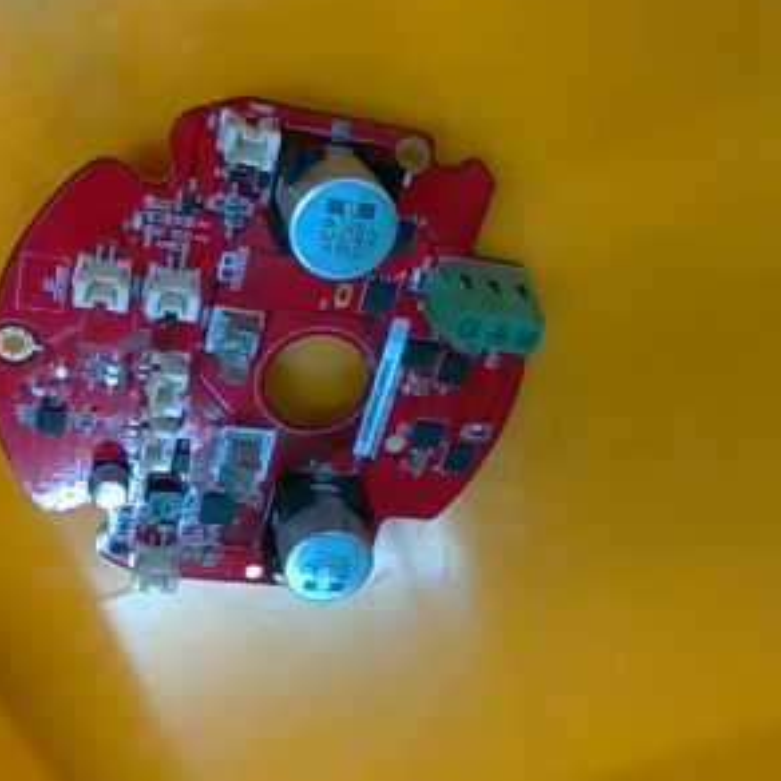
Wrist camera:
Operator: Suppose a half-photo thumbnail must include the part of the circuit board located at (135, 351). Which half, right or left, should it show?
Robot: Left.
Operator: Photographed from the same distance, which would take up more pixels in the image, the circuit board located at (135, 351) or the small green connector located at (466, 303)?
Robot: The circuit board.
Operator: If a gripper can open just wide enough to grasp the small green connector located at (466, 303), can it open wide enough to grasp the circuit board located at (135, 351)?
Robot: No.
